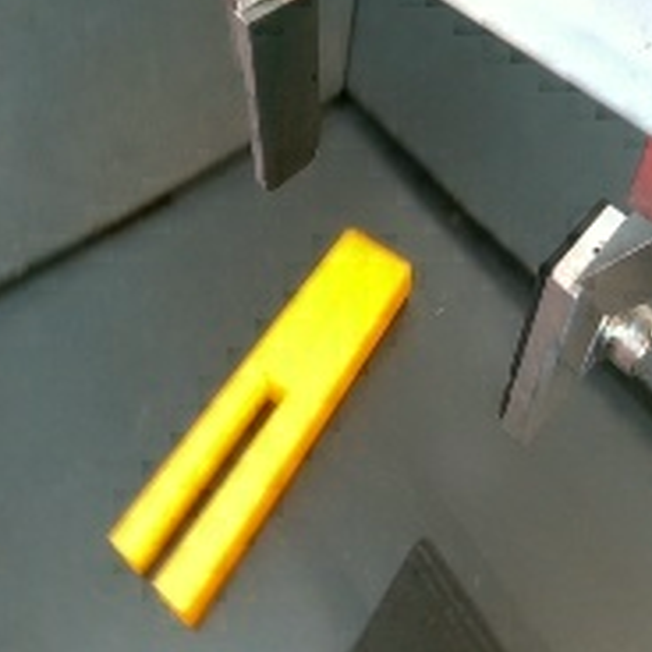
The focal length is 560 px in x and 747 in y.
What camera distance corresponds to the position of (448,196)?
0.973ft

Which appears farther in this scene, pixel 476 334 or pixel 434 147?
pixel 434 147

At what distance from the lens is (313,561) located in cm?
20.6

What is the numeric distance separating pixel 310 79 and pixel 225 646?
5.67 inches

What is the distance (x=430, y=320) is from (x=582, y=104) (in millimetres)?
103

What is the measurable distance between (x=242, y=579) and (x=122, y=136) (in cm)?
18.5

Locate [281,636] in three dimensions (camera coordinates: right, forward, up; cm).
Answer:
(-1.6, 19.2, -8.2)

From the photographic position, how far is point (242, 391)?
22.9 centimetres

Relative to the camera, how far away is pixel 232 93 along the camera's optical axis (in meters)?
0.319

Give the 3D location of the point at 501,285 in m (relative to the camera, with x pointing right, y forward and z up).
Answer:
(0.087, 0.272, 0.015)

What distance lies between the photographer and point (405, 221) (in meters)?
0.298

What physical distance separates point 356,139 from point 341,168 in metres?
0.022

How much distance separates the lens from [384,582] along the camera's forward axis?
7.87 inches

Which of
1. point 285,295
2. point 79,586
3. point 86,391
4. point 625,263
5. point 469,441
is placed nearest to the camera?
point 625,263

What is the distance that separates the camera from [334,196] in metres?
0.310

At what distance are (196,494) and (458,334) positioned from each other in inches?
5.05

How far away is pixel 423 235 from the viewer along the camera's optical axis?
292mm

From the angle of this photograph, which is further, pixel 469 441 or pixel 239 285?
pixel 239 285

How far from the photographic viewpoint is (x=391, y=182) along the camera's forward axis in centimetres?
31.4

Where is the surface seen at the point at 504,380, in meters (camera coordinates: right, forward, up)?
(0.080, 0.244, -0.018)

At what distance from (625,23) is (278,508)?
18.0cm

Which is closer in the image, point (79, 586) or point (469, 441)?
point (79, 586)

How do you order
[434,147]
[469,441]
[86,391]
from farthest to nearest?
[434,147], [86,391], [469,441]
